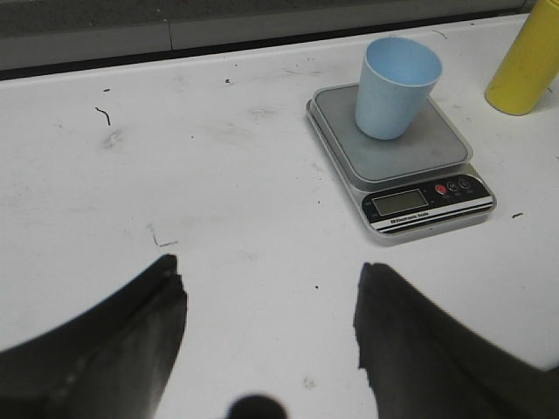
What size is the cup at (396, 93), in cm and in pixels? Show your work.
True size ≈ 10.0 cm
Opposite edges: (387, 139), (407, 39)
Size in the image = √((407 - 387)² + (139 - 39)²) = 102 px
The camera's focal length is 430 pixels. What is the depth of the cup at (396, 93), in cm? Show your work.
Depth = focal length · true size / size in the image = 430 · 10.0 / 102 = 42.2 cm
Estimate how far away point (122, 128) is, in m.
0.49
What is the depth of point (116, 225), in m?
0.41
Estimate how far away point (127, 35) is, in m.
0.53
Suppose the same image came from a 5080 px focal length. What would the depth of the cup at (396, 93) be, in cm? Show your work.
Depth = focal length · true size / size in the image = 5080 · 10.0 / 102 = 498.0 cm
